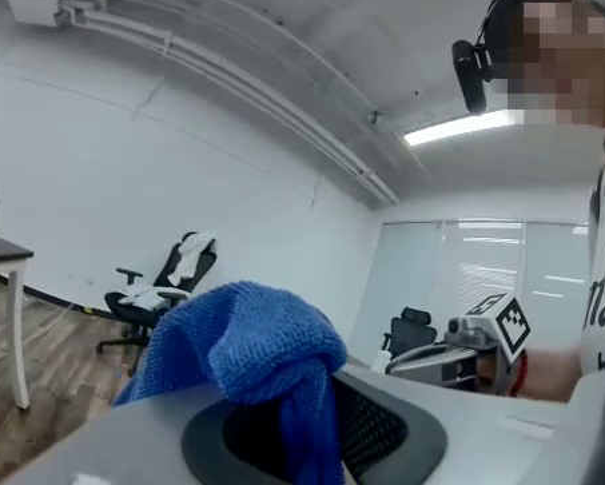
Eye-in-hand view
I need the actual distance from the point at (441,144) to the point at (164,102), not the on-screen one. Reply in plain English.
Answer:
Roughly 3.85 metres in a straight line.
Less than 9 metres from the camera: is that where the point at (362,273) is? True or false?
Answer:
True
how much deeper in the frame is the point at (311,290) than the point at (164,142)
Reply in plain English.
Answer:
About 1.09 metres.
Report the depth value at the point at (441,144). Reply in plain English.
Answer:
About 2.74 metres.
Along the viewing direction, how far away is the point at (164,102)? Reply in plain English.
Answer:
1.78 metres from the camera.
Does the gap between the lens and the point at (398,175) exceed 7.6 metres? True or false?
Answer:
False
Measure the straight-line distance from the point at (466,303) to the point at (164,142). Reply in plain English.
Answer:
Just about 3.96 metres.
